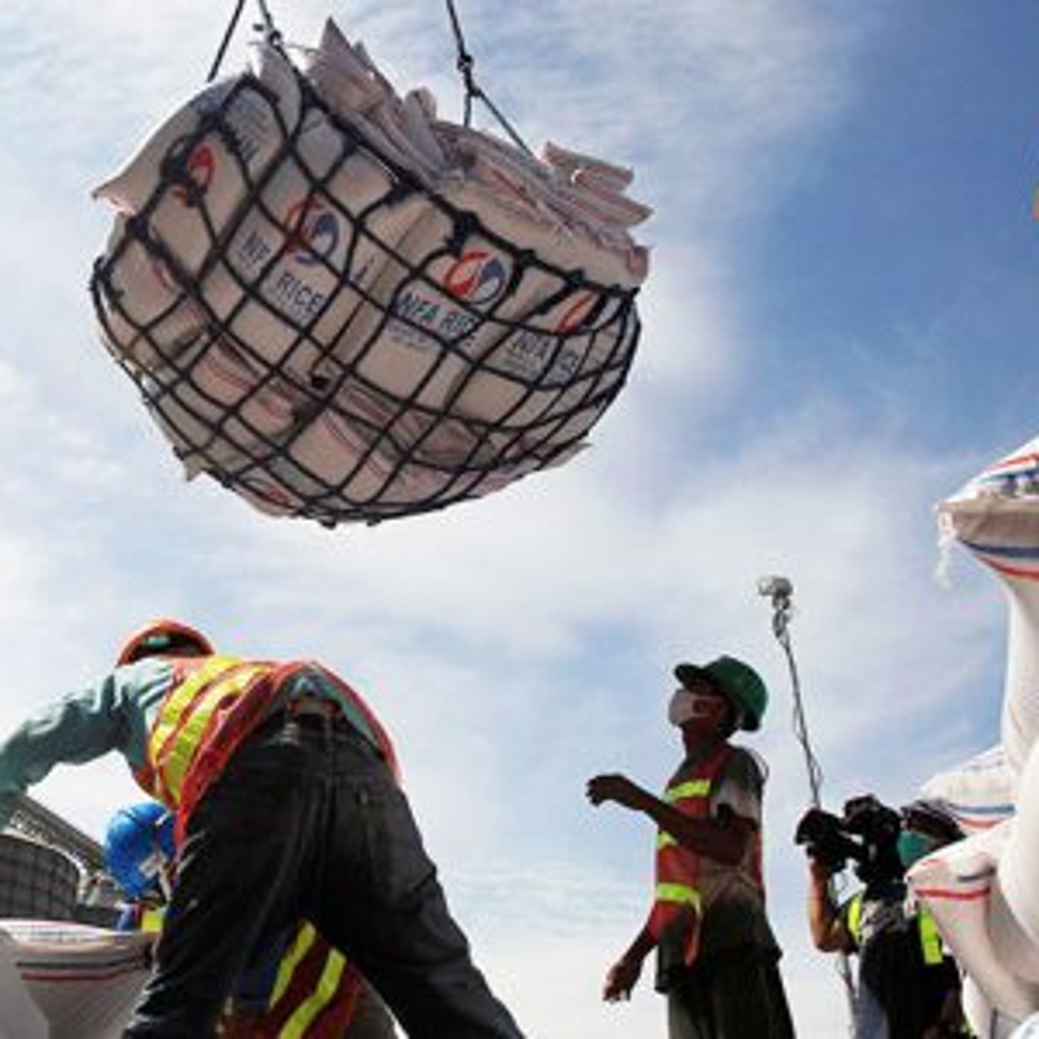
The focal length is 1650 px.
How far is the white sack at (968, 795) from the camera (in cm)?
239.8
